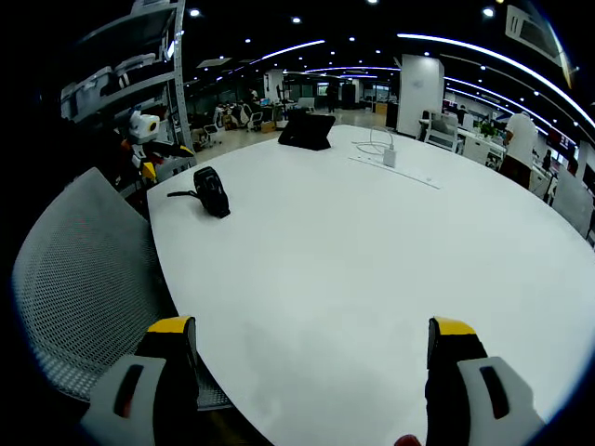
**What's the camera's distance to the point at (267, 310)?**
About 210 mm from the camera.

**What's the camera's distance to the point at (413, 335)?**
About 171 mm from the camera.

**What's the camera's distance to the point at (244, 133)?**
About 4592 mm from the camera.

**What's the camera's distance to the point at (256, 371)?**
About 153 mm from the camera.

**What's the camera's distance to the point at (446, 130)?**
About 2021 mm from the camera.

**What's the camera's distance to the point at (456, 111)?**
About 3517 mm from the camera.

